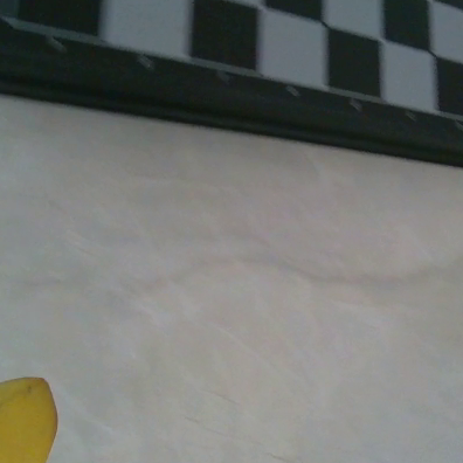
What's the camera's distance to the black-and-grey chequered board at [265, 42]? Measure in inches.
9.9
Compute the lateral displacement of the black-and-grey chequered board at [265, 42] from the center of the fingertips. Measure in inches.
left 0.3
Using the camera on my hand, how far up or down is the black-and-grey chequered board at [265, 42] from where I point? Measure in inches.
up 2.1
